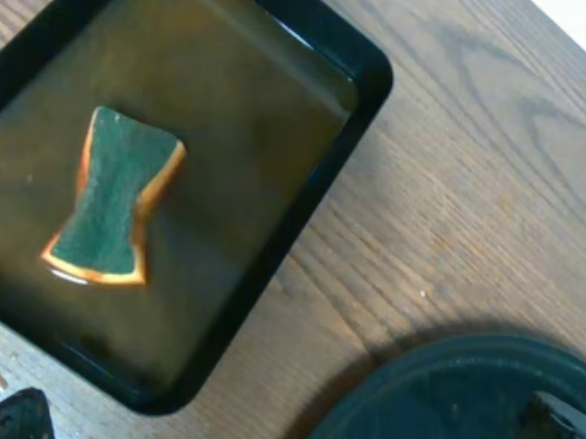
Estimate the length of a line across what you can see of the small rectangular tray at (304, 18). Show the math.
True size ≈ 19.6 cm
Opposite edges: (2, 48), (294, 240)
Size in the image = √((294 - 2)² + (240 - 48)²) = 349 px
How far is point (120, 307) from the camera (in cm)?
31.4
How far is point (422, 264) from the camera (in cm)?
39.1
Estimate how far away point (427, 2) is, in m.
0.443
